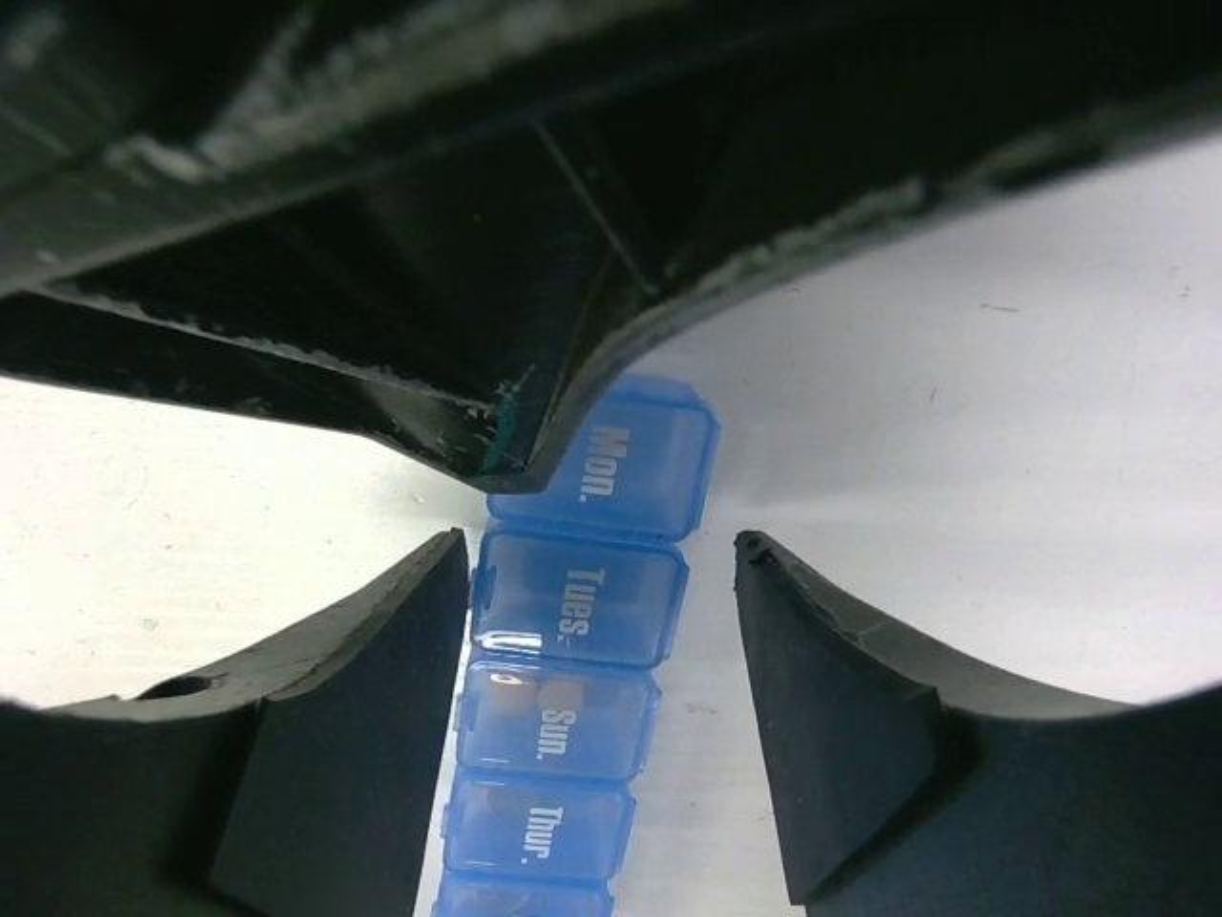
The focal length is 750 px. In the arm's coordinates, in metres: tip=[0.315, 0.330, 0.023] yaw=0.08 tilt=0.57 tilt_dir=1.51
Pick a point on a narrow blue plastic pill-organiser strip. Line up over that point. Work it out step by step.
Narrow blue plastic pill-organiser strip: at (579, 581)
Where the gripper would land: (601, 545)
Gap right in the image ≈ -0.005 m
Gap up in the image ≈ -0.002 m
Image right, in the arm's axes = (cos(yaw), sin(yaw)) = (cos(0.08), sin(0.08)) = (0.997, 0.080)
Image up, in the arm's axes = (-sin(yaw), cos(yaw)) = (-0.080, 0.997)
Move = gap right * image right + gap up * image up = -0.005 * (0.997, 0.080) + (-0.002) * (-0.080, 0.997) = (-0.005, -0.002) m
Target = tip + move = (0.315, 0.330) + (-0.005, -0.002) = (0.310, 0.328) m
Length of the move = sqrt((-0.005)^2 + (-0.002)^2) = 0.005 m
Lined up before moving (within 0.02 m)? 0.005 < 0.02, so yes
